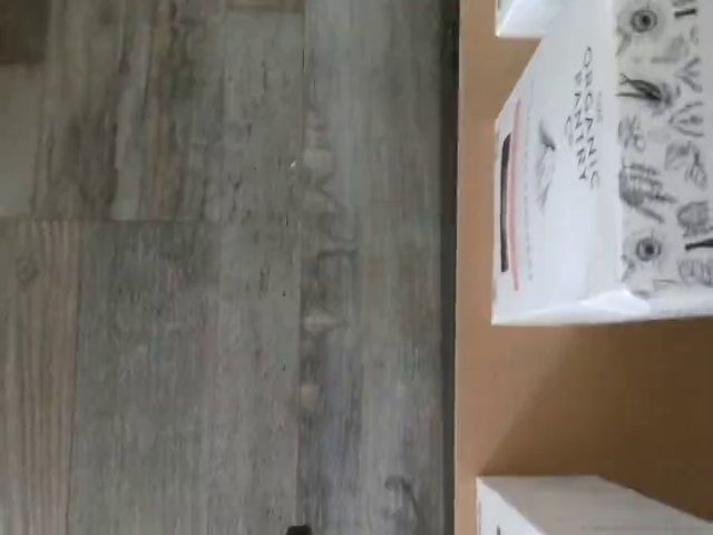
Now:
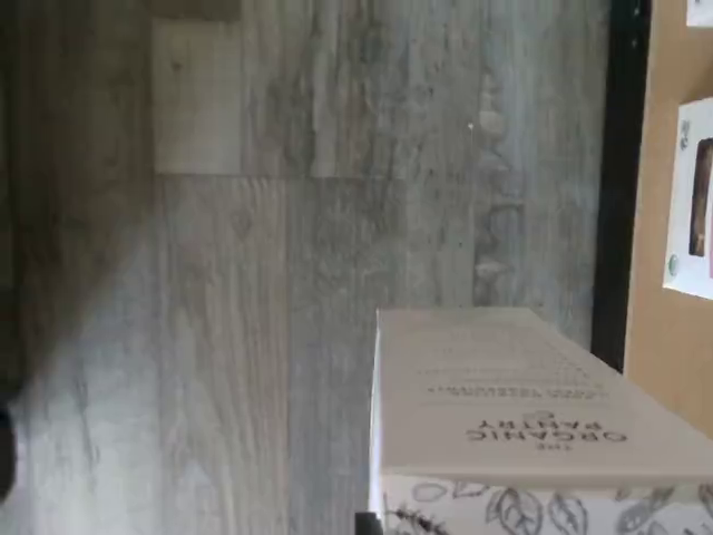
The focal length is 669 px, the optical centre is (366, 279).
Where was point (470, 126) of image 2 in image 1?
[293, 164]
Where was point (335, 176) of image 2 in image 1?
[138, 218]
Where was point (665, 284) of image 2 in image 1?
[493, 319]
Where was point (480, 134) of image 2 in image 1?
[305, 172]
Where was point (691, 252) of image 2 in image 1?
[503, 269]
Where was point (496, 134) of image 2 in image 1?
[323, 172]
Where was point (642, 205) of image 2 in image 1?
[462, 228]
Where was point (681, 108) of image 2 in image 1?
[494, 119]
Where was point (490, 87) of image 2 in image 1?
[315, 124]
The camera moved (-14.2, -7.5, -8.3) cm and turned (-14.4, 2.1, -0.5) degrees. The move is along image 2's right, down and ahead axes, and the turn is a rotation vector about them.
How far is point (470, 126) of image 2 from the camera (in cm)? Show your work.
Same point in image 1: (293, 164)
Lens distortion: small
With the camera's turn undone = (293, 164) rotated by (14.4, -2.1, 0.5) degrees = (263, -23)
Shift in x = 263 - 470 = -207 px
Pixels from centre = 263 - 366 = -103 px
Depth = (focal length * move right - pixels from centre * move ahead) / shift = (669 * (-14.2) - (-103) * (-8.3)) / (-207) = (-9499.8 - 854.9) / (-207) = -10354.7 / (-207) = 50.0 cm
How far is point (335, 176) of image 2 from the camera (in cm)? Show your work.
Same point in image 1: (138, 218)
Lens distortion: small
With the camera's turn undone = (138, 218) rotated by (14.4, -2.1, 0.5) degrees = (97, 36)
Shift in x = 97 - 335 = -238 px
Pixels from centre = 97 - 366 = -269 px
Depth = (focal length * move right - pixels from centre * move ahead) / shift = (669 * (-14.2) - (-269) * (-8.3)) / (-238) = (-9499.8 - 2232.7) / (-238) = -11732.5 / (-238) = 49.3 cm
